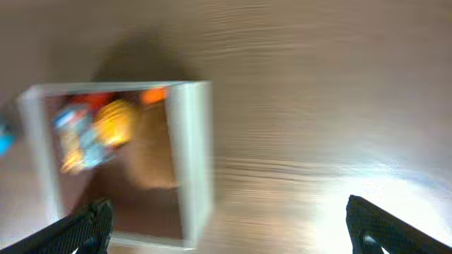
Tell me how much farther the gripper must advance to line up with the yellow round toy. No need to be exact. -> 0.19 metres.
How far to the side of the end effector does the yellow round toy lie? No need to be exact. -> 0.13 metres left.
